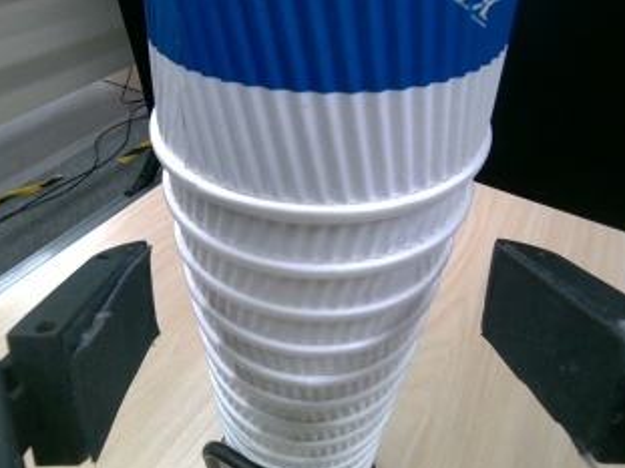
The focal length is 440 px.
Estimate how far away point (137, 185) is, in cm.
158.5
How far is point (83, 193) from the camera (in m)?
1.579
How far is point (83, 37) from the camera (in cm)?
160.6
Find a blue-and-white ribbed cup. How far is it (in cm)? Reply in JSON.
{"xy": [326, 91], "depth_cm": 5.4}
